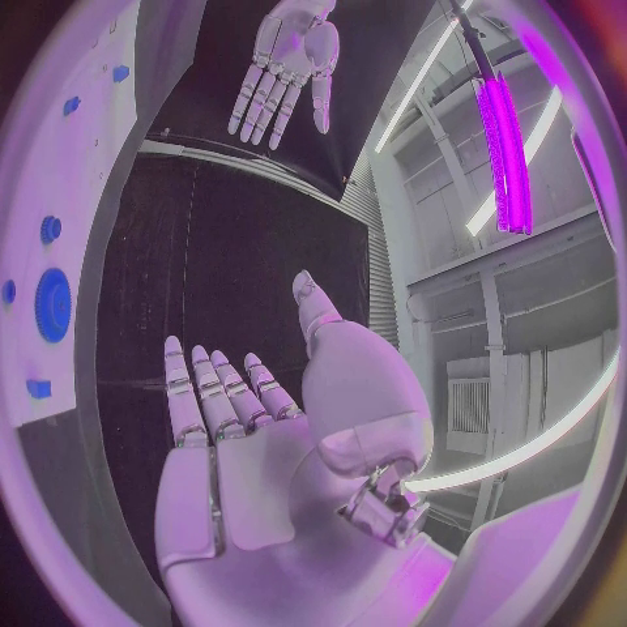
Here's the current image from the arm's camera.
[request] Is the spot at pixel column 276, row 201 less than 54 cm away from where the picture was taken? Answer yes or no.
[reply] No
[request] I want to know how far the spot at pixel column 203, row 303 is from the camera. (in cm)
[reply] 70.4 cm
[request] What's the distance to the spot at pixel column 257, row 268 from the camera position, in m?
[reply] 0.842 m
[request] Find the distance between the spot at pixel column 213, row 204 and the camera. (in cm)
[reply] 70.3 cm
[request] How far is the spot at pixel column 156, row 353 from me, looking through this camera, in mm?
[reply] 570 mm
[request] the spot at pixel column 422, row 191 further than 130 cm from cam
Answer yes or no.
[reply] Yes
